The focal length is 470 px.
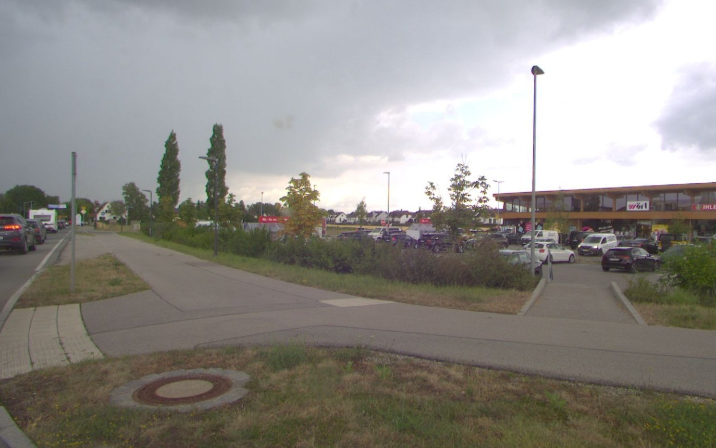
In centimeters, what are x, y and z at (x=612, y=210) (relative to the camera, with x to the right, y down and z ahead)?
(4084, -201, 7239)

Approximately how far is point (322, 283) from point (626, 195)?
241 ft

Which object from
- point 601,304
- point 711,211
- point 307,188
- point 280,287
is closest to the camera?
point 601,304

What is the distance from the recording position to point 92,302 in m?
8.60

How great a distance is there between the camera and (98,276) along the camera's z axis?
12.0m

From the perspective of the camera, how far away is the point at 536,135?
17.3m

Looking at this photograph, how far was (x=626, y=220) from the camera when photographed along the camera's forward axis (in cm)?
6993

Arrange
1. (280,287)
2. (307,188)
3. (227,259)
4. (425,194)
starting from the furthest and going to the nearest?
(307,188) → (227,259) → (425,194) → (280,287)

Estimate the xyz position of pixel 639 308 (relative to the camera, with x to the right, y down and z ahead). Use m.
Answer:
(5.15, 1.48, 8.24)

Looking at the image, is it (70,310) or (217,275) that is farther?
(217,275)

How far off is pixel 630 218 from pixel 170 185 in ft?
225

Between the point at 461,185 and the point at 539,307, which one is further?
the point at 461,185

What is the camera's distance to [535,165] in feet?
56.8

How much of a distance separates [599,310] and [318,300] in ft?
17.0

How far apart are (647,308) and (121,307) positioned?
900 centimetres

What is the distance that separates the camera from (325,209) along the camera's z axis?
26.7 metres

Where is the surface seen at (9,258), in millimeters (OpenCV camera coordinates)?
(-12525, 1210, 18186)

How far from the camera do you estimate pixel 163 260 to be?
1841cm

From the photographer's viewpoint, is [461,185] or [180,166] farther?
[180,166]

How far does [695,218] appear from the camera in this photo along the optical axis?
54559mm

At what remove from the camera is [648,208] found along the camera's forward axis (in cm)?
5955

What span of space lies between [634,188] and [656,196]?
13.9ft

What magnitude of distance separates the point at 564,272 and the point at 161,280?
72.5 ft
